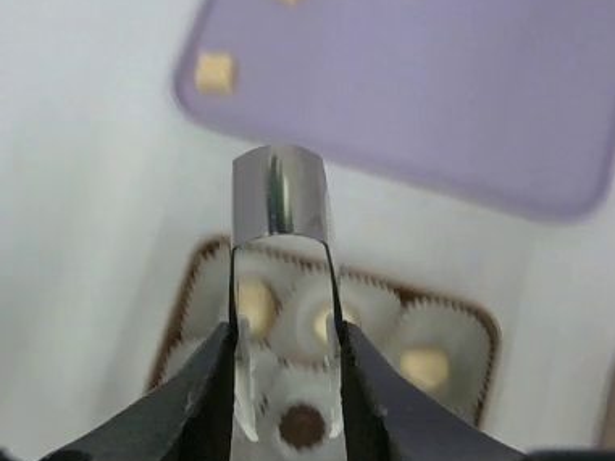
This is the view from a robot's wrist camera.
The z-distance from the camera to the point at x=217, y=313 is 40.9cm.
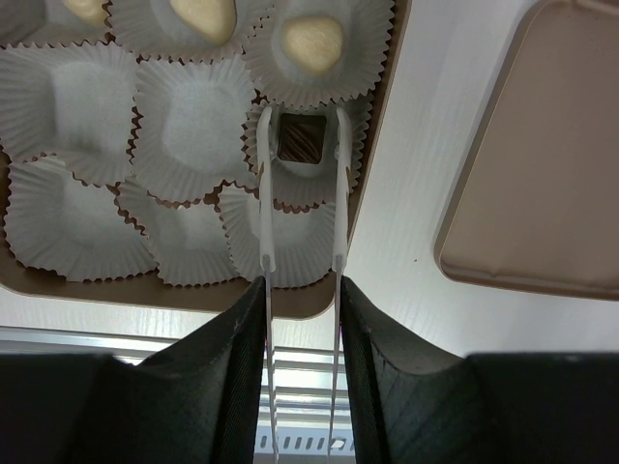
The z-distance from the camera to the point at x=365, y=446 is 8.3cm.
